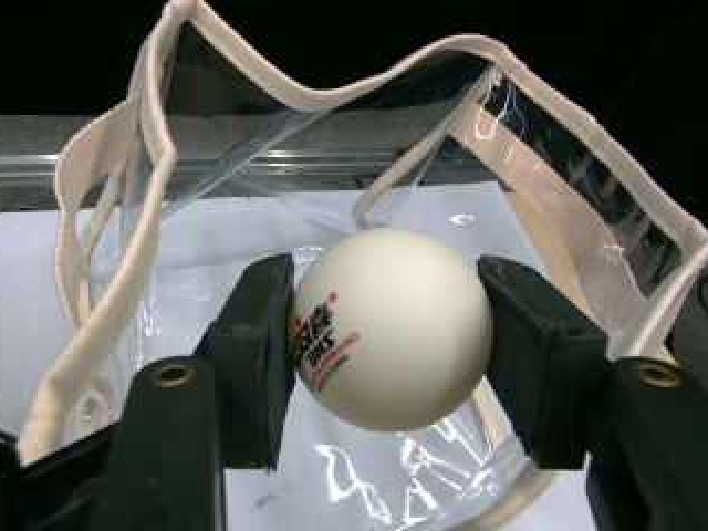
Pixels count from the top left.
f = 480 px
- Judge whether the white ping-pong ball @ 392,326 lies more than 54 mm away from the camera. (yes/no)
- Yes.
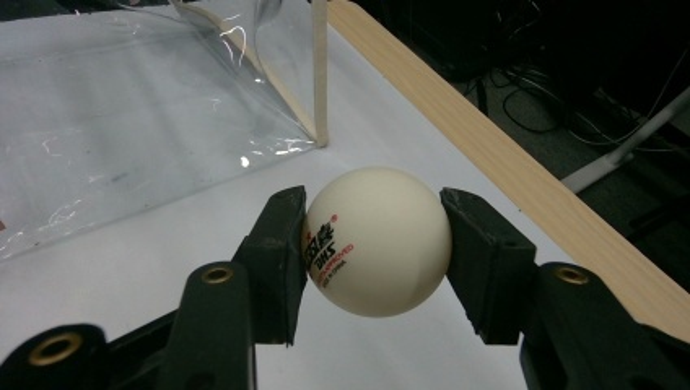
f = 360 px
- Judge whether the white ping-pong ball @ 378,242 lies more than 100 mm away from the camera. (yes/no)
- No.
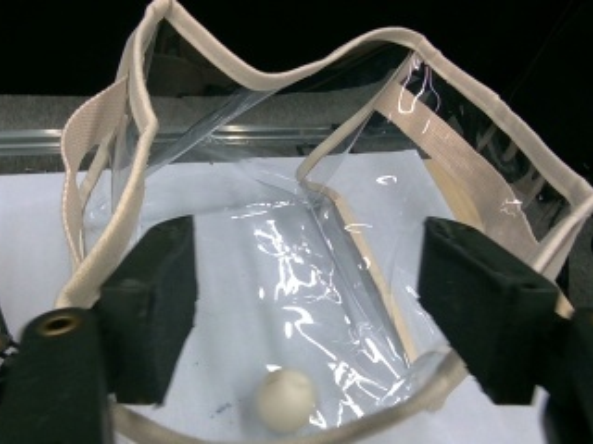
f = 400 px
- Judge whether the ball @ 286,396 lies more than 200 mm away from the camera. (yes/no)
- Yes.
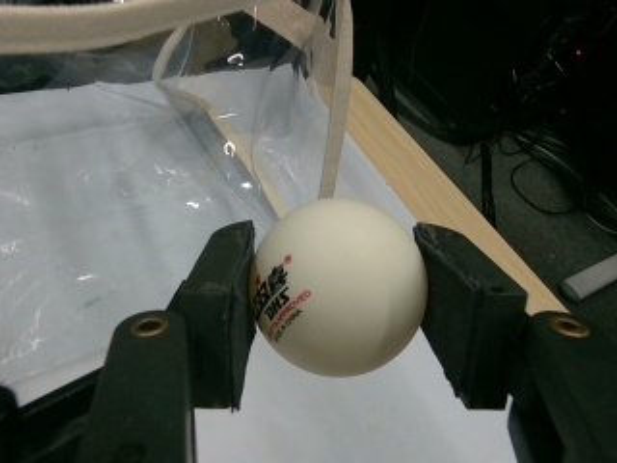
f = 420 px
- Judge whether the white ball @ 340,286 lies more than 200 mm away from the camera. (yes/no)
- No.
